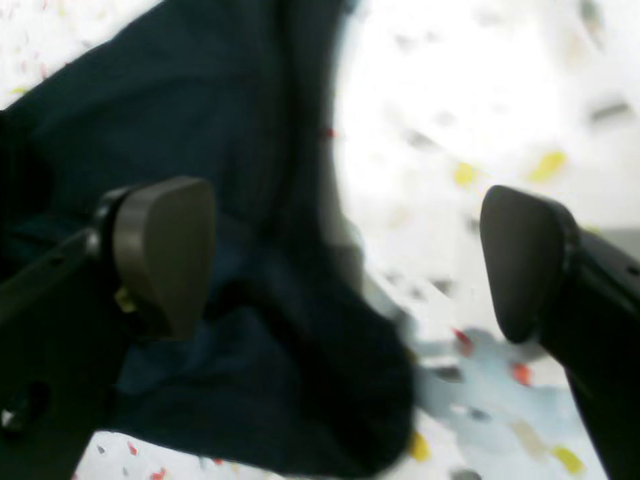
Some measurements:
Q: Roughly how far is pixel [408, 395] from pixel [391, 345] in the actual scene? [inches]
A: 0.9 in
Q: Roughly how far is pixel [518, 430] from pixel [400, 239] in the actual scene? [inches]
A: 3.3 in
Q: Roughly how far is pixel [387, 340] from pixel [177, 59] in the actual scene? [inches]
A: 6.7 in
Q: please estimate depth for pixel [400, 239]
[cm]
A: 14.2 cm
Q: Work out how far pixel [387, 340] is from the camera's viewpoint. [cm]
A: 15.3 cm
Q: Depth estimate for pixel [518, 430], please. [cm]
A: 13.1 cm
